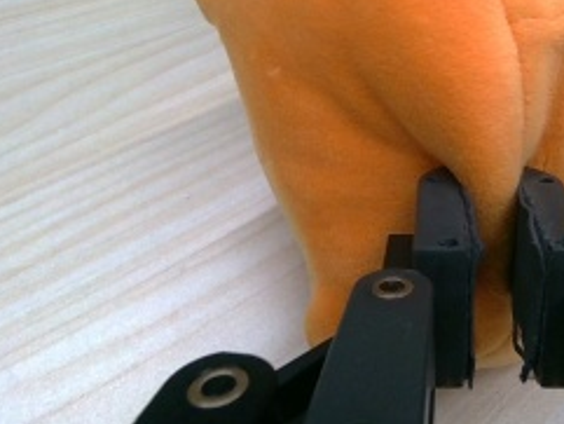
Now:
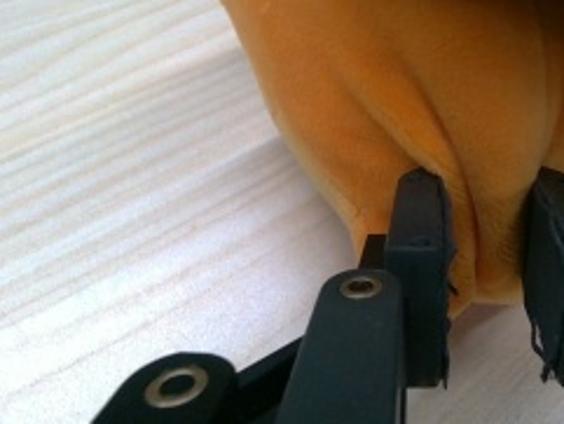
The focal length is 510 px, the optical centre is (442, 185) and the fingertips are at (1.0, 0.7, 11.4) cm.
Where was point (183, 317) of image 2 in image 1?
[172, 358]
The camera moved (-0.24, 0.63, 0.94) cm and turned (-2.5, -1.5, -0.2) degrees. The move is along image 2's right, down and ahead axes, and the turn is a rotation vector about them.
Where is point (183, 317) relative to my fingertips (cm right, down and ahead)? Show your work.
Match in image 1: (172, 358)
Lens distortion: small
Corrected for the turn = (172, 358) rotated by (2.5, 1.5, 0.2) degrees = (192, 331)
Shift in y = 331 - 317 = 14 px
Pixels from centre = 331 - 185 = 146 px
Depth = (focal length * move down - pixels from centre * move ahead) / shift = (510 * 0.63 - 146 * 0.94) / 14 = (321.3 - 137.24) / 14 = 184.06 / 14 = 13.1 cm
Right of the camera = (x - centre x) * depth / focal length = (183 - 442) * 13.1 / 510 = -6.7 cm
Down from the camera = (y - centre y) * depth / focal length = (317 - 185) * 13.1 / 510 = 3.4 cm
From the fingertips = (right, down, depth) - fingertips = (-6.7, 3.4, 13.1) - (1.0, 0.7, 11.4) = (-7.7, 2.7, 1.7) cm
Would closing now pinch that exact spot? no
